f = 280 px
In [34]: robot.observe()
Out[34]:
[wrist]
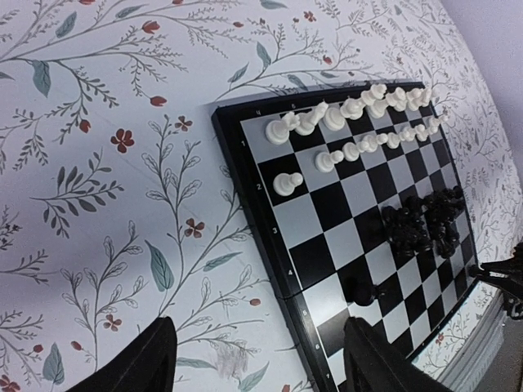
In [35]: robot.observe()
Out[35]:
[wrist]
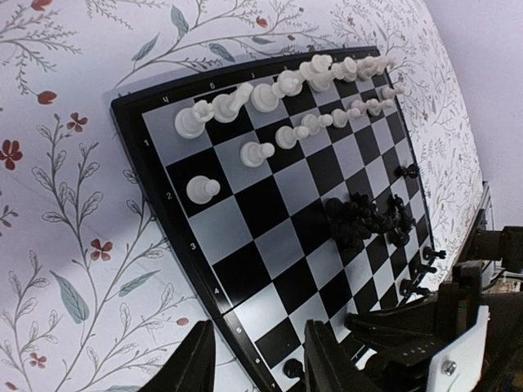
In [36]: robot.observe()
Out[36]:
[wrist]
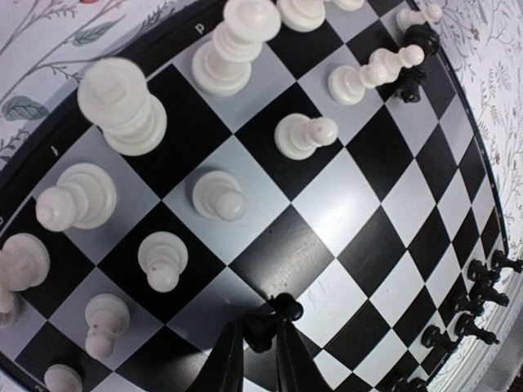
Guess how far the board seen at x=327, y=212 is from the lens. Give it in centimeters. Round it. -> The board seen at x=327, y=212 lies at roughly 10 cm from the camera.
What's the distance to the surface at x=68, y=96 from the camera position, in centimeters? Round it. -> The distance from the camera to the surface at x=68, y=96 comes out to 7 cm.
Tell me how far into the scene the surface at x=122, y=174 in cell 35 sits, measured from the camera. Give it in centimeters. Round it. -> The distance from the camera to the surface at x=122, y=174 in cell 35 is 15 cm.
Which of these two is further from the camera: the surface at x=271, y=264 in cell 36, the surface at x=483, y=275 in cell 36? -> Of the two, the surface at x=271, y=264 in cell 36 and the surface at x=483, y=275 in cell 36, the farther is the surface at x=483, y=275 in cell 36.
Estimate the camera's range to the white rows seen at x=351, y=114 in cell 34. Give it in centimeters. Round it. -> Measured from the camera, the white rows seen at x=351, y=114 in cell 34 is 23 cm away.
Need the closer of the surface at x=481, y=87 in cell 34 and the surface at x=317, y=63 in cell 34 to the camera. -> Of the surface at x=317, y=63 in cell 34 and the surface at x=481, y=87 in cell 34, the one nearer the lens is the surface at x=317, y=63 in cell 34.
